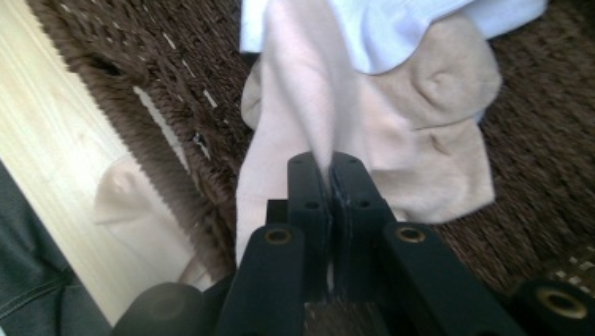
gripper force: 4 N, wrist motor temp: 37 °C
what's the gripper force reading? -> 4 N
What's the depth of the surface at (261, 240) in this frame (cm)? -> 7.0 cm
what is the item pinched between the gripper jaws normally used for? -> It looks like a sock, which is worn on the foot for warmth and comfort.
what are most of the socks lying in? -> Most of them are lying in a dark brown basket.
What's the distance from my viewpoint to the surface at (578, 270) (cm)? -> 20.0 cm
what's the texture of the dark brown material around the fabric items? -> It has a coarse, woven, rope-like texture.
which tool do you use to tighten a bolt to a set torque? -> a torque wrench
